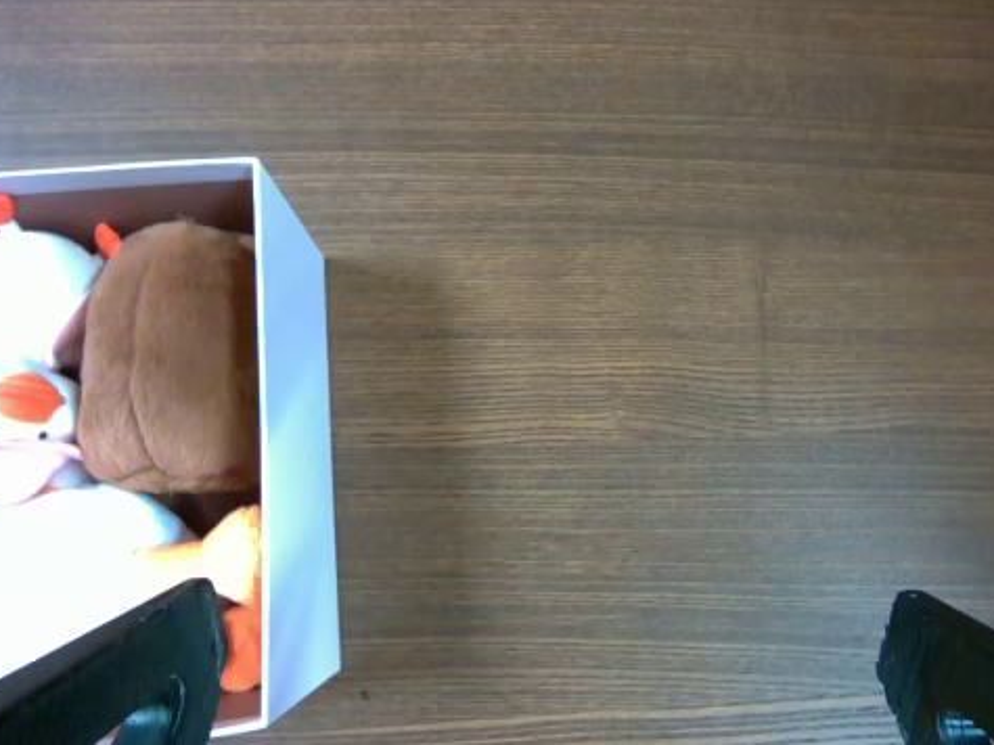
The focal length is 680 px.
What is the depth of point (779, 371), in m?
0.334
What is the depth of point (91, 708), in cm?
6.6
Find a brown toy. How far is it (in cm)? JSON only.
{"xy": [168, 413], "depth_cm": 23.2}
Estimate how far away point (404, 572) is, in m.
0.298
